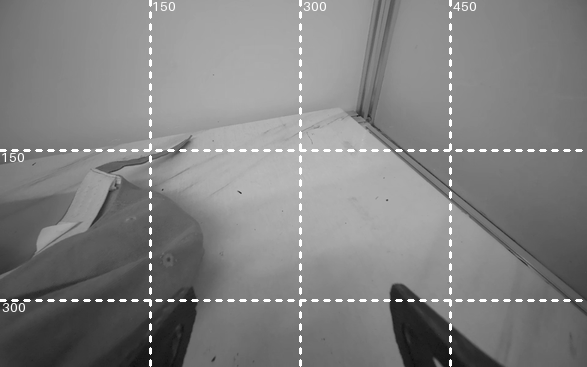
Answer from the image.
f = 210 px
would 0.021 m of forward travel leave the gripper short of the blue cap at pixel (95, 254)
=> yes
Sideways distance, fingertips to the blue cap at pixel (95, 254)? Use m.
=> left 0.134 m
